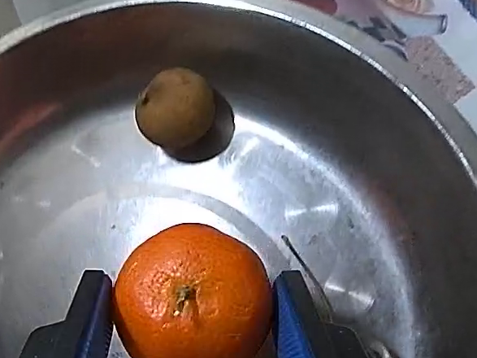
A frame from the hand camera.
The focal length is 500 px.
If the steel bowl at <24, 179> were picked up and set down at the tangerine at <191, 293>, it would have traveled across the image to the right.
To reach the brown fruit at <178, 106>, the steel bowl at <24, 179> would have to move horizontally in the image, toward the right.
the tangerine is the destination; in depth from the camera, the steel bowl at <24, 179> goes closer
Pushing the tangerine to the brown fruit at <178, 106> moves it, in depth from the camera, farther
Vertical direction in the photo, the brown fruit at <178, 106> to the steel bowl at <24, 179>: down.
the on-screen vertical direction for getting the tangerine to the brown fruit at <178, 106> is up
